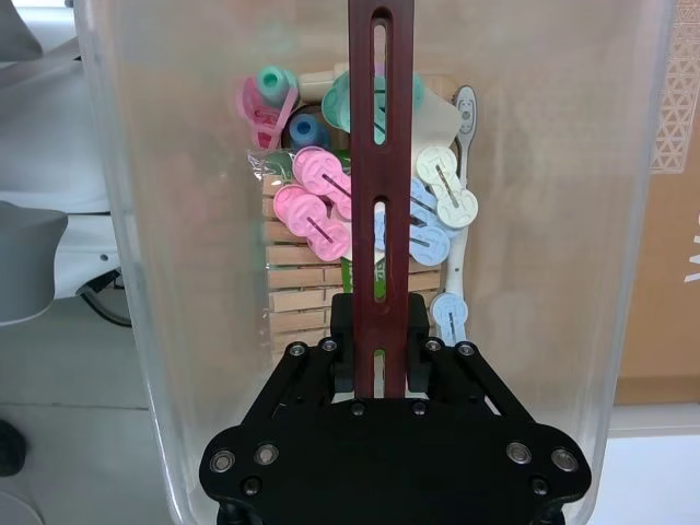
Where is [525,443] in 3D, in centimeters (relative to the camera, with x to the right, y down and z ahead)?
(4.6, 4.6, 11.0)

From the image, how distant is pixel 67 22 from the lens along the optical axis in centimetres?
42.1

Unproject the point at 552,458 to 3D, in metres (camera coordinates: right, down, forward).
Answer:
(0.051, 0.049, 0.106)

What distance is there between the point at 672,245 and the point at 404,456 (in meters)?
0.381

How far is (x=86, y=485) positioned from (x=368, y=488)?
47.68 inches

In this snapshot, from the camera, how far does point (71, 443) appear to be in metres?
0.986

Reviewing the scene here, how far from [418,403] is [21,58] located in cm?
41.2

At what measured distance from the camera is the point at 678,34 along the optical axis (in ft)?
1.061

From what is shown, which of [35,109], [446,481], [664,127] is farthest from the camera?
[35,109]

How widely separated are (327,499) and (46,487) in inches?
49.77

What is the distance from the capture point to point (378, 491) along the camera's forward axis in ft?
0.326

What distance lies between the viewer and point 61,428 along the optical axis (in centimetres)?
97.6

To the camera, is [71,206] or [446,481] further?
[71,206]

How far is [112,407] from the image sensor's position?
96.1cm

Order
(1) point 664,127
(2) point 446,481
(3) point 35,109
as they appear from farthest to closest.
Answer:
(3) point 35,109, (1) point 664,127, (2) point 446,481

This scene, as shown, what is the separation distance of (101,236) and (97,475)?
0.805 meters

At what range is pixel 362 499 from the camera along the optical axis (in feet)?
0.320

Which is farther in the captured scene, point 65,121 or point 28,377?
point 28,377

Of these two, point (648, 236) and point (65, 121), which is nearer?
point (648, 236)

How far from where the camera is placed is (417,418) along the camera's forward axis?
11.8 centimetres

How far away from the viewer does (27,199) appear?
45.9cm

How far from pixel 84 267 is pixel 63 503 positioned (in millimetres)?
779

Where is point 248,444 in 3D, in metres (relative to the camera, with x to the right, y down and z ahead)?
(-0.026, 0.048, 0.112)
